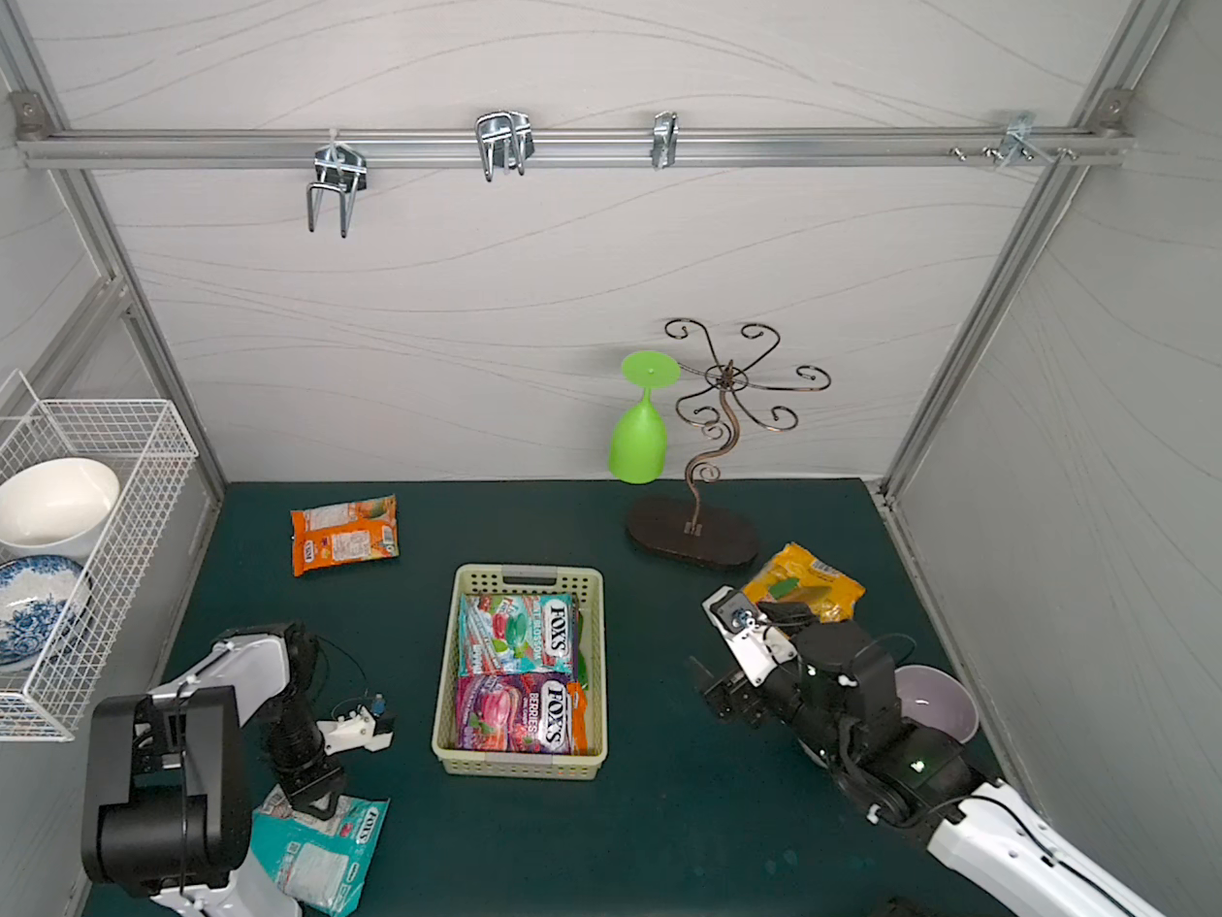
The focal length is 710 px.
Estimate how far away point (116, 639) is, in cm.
66.4
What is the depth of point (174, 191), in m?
0.897
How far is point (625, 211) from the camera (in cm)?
91.5
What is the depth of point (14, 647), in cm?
64.8
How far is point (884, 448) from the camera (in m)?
1.232
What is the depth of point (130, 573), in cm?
69.0
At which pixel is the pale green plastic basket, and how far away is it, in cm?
(522, 670), 93.9 cm
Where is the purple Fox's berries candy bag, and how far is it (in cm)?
(520, 712), 90.6 cm
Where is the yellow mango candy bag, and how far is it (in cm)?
(792, 575), 106.5 cm
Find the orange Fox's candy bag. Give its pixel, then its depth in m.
(328, 534), 1.151 m
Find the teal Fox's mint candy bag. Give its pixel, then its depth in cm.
(501, 634), 96.8 cm
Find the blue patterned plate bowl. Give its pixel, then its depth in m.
(13, 611), 0.662 m
